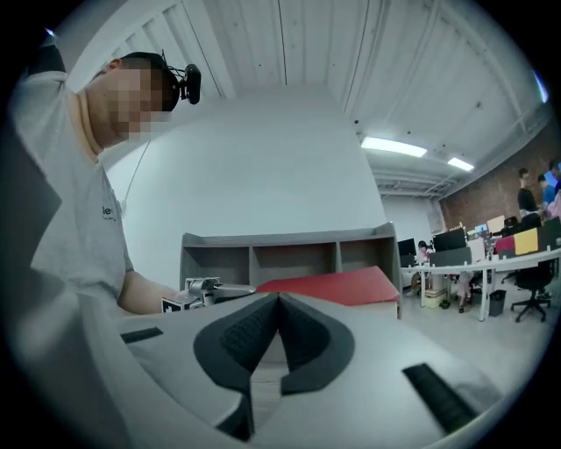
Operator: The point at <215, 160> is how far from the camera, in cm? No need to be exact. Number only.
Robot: 72
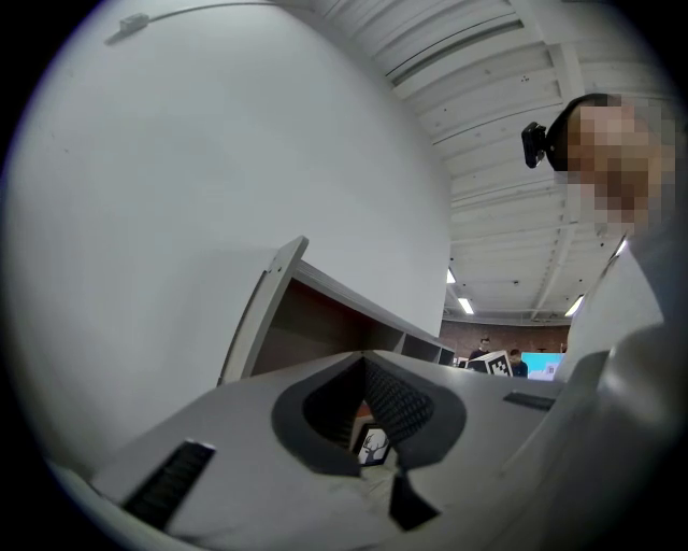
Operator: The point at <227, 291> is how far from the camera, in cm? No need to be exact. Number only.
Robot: 27
